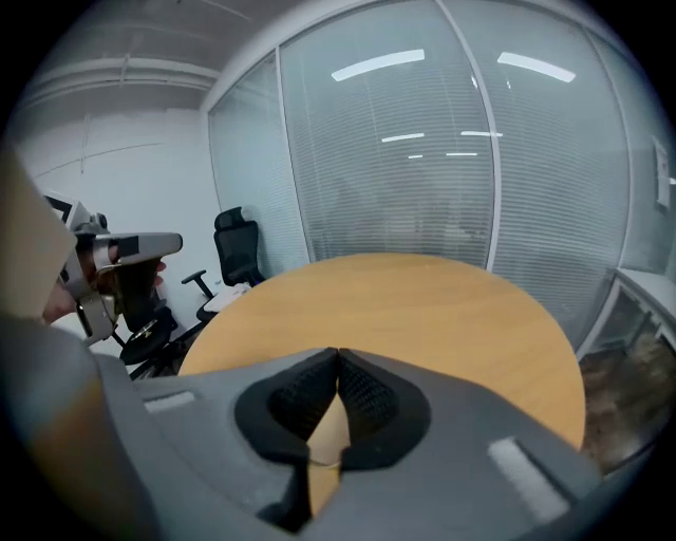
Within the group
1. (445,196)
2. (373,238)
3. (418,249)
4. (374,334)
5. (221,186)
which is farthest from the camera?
(221,186)

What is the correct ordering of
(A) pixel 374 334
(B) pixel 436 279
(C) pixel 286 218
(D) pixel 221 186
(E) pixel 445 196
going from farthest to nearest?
(D) pixel 221 186 > (C) pixel 286 218 > (E) pixel 445 196 > (B) pixel 436 279 > (A) pixel 374 334

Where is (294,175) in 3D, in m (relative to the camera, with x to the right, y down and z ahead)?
(-0.297, -0.605, 0.931)

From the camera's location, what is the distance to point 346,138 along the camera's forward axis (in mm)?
711

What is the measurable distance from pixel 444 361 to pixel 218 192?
210.6cm

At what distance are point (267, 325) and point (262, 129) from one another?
1324 millimetres

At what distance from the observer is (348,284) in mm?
549

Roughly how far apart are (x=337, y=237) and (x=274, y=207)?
56.6cm

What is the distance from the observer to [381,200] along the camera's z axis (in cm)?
77.5

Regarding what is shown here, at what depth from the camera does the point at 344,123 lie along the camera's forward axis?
26.56 inches

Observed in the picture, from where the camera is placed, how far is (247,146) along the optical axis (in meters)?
0.986

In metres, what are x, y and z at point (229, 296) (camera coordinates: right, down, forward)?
(-0.830, 0.206, 1.056)

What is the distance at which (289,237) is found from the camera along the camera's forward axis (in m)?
1.166

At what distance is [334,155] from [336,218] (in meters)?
0.359

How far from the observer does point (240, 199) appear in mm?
1248

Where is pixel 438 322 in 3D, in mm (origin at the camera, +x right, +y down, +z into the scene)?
(221, 120, 314)

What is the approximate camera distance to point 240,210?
1170 mm

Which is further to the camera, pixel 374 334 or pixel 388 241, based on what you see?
pixel 388 241

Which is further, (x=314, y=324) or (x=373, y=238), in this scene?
(x=373, y=238)

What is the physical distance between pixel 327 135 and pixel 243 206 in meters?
0.979

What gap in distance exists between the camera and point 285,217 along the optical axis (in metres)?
1.105

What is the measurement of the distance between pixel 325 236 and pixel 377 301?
69.0 centimetres
